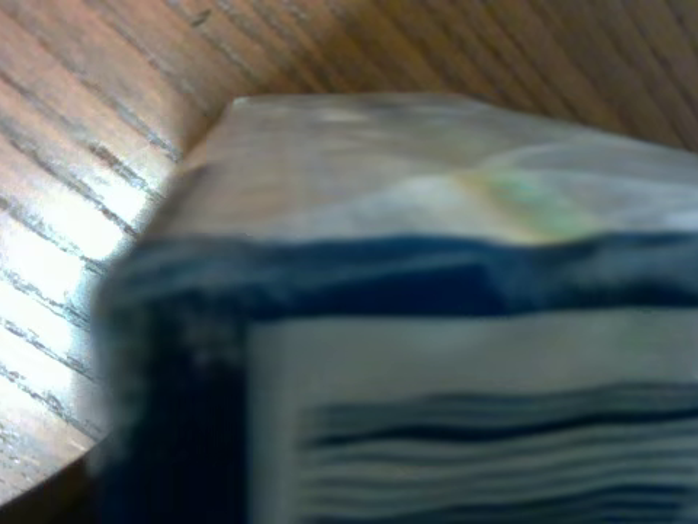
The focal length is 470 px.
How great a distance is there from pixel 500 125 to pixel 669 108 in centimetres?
3.8

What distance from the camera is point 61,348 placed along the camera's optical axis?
10.1 cm

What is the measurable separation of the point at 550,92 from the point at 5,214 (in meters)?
0.109

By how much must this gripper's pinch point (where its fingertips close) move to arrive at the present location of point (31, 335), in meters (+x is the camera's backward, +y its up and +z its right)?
(-0.004, 0.018, -0.067)

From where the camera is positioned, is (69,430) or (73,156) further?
(69,430)

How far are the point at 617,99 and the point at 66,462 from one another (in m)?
0.148

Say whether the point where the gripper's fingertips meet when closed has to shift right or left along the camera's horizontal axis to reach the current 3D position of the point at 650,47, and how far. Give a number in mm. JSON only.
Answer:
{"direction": "right", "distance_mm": 61}

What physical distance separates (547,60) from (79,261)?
0.332 ft

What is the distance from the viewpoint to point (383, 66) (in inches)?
3.47

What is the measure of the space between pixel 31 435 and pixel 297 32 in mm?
107

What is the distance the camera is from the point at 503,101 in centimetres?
9.3

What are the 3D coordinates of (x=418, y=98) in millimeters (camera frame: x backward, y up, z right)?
(-91, 32, 13)

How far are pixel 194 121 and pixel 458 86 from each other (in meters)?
0.051

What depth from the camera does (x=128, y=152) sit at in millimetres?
88

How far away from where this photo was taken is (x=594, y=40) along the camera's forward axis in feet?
0.299

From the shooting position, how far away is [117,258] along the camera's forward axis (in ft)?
0.308

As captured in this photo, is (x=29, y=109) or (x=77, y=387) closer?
(x=29, y=109)

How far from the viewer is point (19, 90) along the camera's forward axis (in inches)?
3.25

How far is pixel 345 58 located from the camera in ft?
0.285

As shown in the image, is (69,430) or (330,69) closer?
(330,69)

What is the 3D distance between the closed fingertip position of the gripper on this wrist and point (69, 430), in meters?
0.066

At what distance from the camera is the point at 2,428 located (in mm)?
107

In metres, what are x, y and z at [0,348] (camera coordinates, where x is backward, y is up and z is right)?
(-0.100, -0.018, -0.074)

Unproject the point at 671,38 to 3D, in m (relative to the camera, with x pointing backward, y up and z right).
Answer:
(-0.093, 0.044, 0.064)
